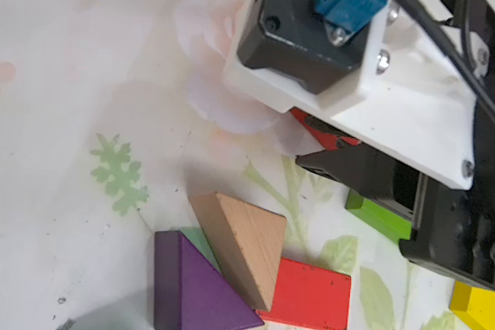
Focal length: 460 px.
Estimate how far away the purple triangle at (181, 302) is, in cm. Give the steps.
Real size ≈ 3.7 cm
Opposite edges: (154, 327), (218, 271)
Size in pixels = √((218 - 154)² + (327 - 271)²) = 85 px
Distance from the camera = focal length × real size / size in pixels = 460 × 3.7 / 85 = 20.0 cm
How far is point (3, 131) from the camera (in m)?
0.187
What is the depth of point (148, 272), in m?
0.210
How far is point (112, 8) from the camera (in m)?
0.223
